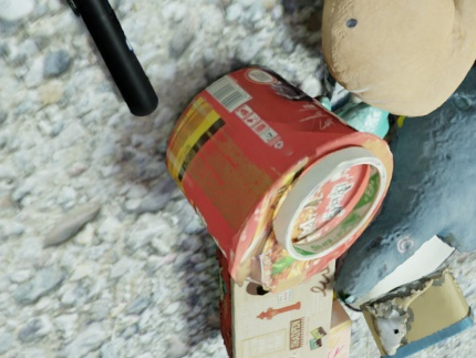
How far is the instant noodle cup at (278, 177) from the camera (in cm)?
71.4
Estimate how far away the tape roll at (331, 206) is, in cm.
66.8
